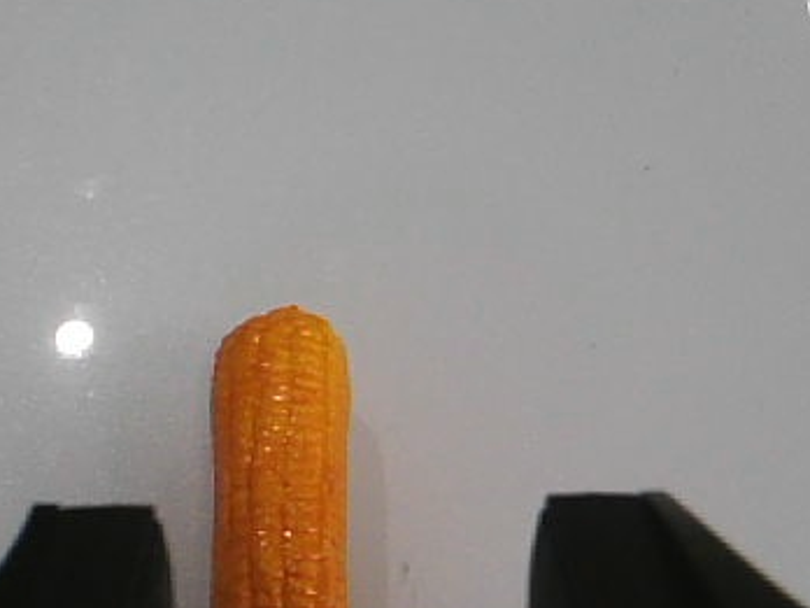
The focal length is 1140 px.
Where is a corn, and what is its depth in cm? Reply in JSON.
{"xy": [280, 392], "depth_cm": 34.3}
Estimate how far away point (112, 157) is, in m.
0.450
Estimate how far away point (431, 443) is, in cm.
38.1
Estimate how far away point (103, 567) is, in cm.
10.1
